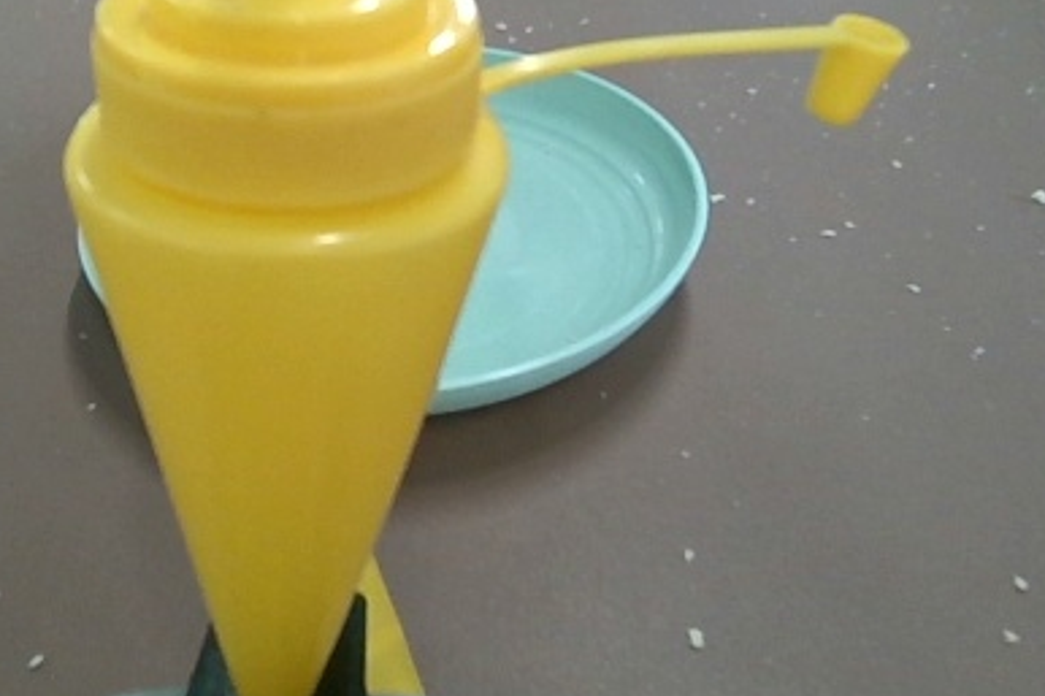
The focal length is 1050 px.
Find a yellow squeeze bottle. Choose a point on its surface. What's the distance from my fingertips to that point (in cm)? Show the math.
Where the fingertips would meet: pixel (298, 656), depth ~ 16.4 cm
Yellow squeeze bottle: pixel (285, 161), depth ~ 8.6 cm
Forward = object depth - fingertip depth = 8.6 - 16.4 = -7.8 cm
Right of the fingertips ~ 0.4 cm
Down from the fingertips ~ -6.9 cm
Straight-line distance = sqrt(forward**2 + right**2 + down**2) = sqrt((-7.8)**2 + 0.4**2 + (-6.9)**2) = 10.4 cm
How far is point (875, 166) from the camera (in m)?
0.38
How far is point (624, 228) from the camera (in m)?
0.34
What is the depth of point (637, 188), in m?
0.35
